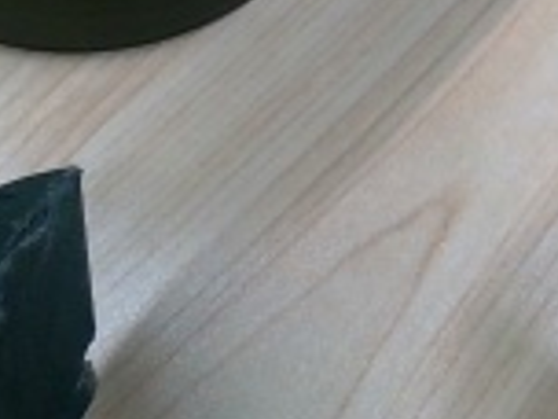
the point at (75,67) depth estimate:
12.9 cm
est. distance the point at (156,137) to the point at (247,115):
1.5 cm
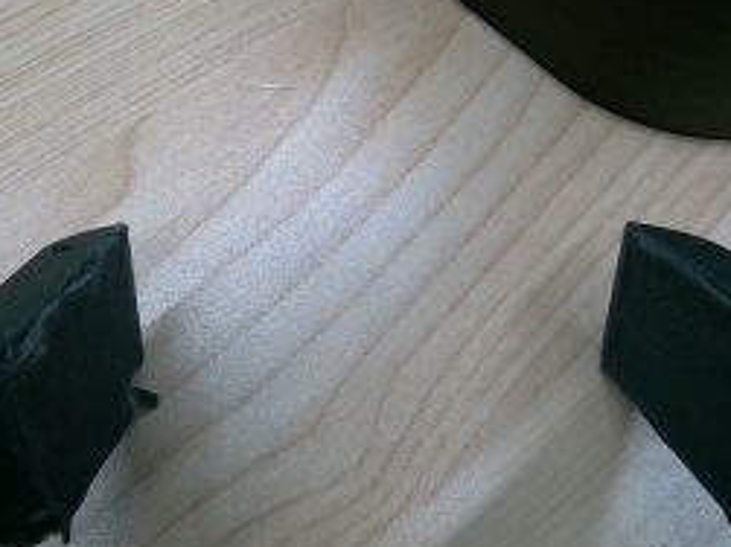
the point at (592,437) depth estimate:
9.7 cm
est. distance the point at (36,315) to the point at (461,306):
6.5 cm
